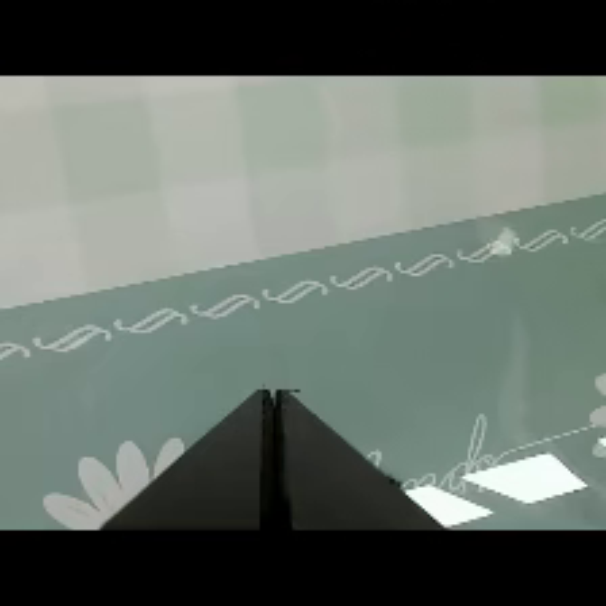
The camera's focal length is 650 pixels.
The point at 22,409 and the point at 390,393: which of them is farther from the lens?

The point at 390,393 is deeper.

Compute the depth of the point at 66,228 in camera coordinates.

Roughly 27.6 centimeters.

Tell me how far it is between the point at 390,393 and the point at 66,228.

It comes to 17.7 centimeters.

